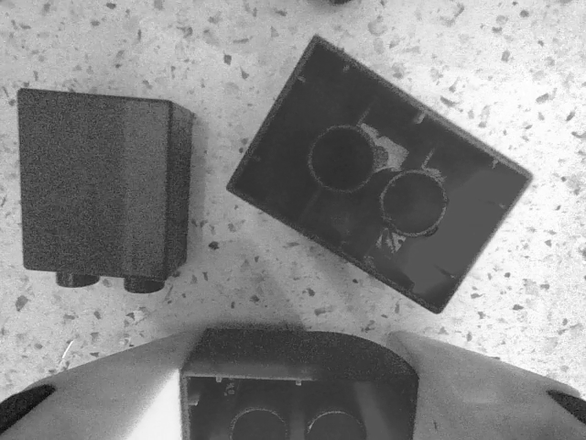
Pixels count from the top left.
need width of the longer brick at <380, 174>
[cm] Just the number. 3.1
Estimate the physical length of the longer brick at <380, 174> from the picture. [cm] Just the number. 4.8
